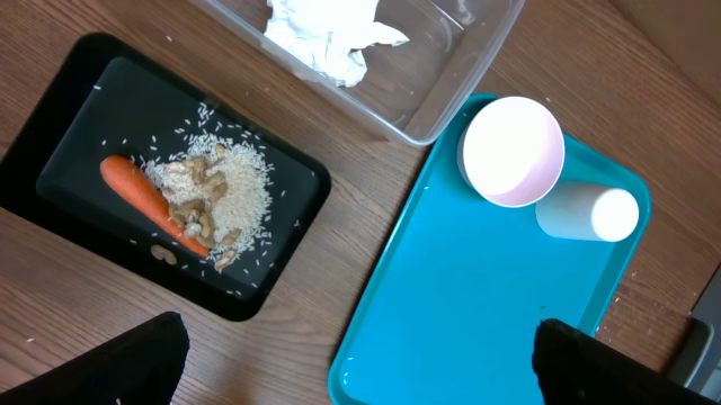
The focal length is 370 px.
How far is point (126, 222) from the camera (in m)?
0.382
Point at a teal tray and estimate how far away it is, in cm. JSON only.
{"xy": [477, 276], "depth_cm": 45.3}
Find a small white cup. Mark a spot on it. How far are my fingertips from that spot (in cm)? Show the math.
Where the fingertips would meet: at (359, 333), depth: about 9.5 cm
Small white cup: at (587, 212), depth: about 38.7 cm
Ahead = object depth - fingertip depth = 38.7 - 9.5 = 29.2 cm
Right of the fingertips: about 24.0 cm
Down from the fingertips: about -2.5 cm
Total distance = sqrt(ahead^2 + right^2 + down^2) = sqrt(29.2^2 + 24.0^2 + (-2.5)^2) = 37.9 cm
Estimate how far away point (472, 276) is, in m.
0.452
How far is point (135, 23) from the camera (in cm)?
37.0
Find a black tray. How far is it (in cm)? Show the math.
Pixel: (116, 99)
Opposite edges: (114, 261), (213, 98)
Size in pixels = sqrt((213 - 114)^2 + (261 - 98)^2) = 191 px
True size: about 19.9 cm
Depth = focal length * true size / size in pixels = 370 * 19.9 / 191 = 38.5 cm
